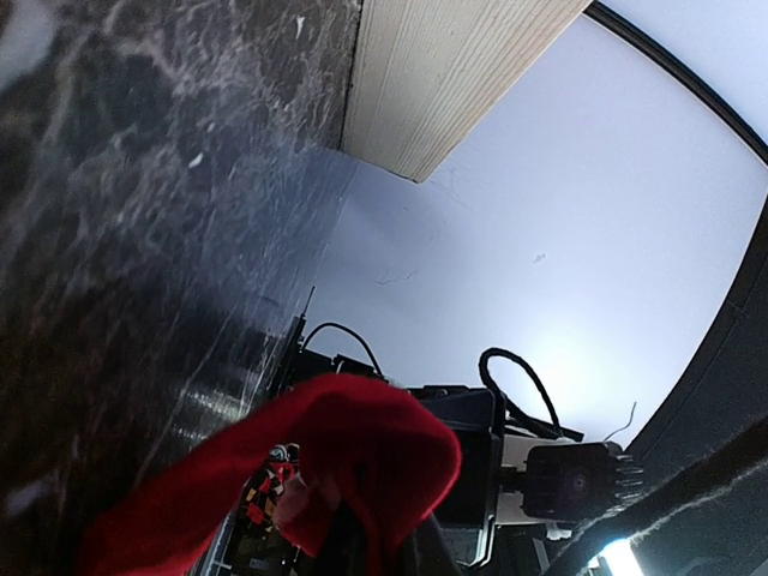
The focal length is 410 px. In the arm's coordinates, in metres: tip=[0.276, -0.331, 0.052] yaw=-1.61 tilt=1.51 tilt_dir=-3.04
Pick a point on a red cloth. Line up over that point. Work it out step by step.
Red cloth: pixel (366, 438)
Going straight down, the gripper lands at: (173, 425)
Error right in the picture ~ 0.020 m
Error up in the picture ~ 0.004 m
Picture right, in the arm's axes = (cos(yaw), sin(yaw)) = (cos(-1.61), sin(-1.61)) = (-0.039, -0.999)
Picture up, in the arm's axes = (-sin(yaw), cos(yaw)) = (0.999, -0.039)
Move = error right * picture right + error up * picture up = 0.020 * (-0.039, -0.999) + 0.004 * (0.999, -0.039) = (0.003, -0.020) m
Target = tip + move = (0.276, -0.331) + (0.003, -0.020) = (0.279, -0.351) m
Length of the move = sqrt(0.003**2 + (-0.020)**2) = 0.02022 m
Lined up before the move (within 0.02 m)? 0.02022 >= 0.02, so no
